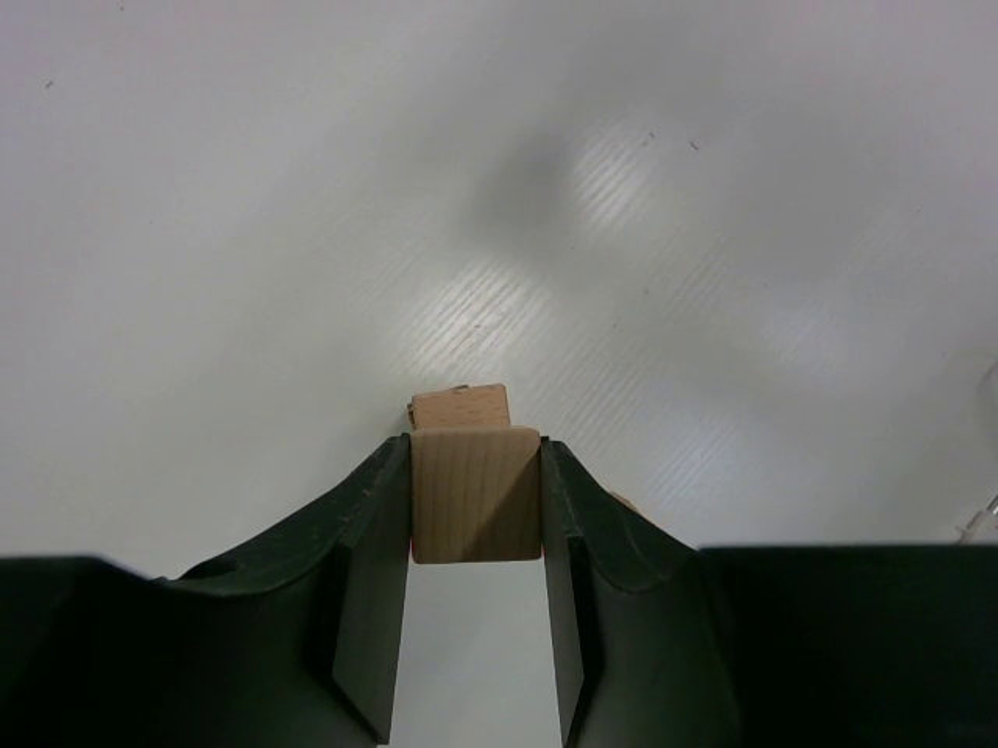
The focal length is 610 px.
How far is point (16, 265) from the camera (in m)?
0.31
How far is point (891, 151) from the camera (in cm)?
37.3
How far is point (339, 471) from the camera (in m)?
0.33
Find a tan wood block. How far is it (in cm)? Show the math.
Position in the image: (476, 476)
Opposite edges: (476, 429), (476, 560)
Size in pixels = 560 − 429 = 131 px
Actual size ≈ 3.0 cm
Distance from the camera = focal length × actual size ÷ size in pixels = 610 × 3.0 ÷ 131 = 14.0 cm
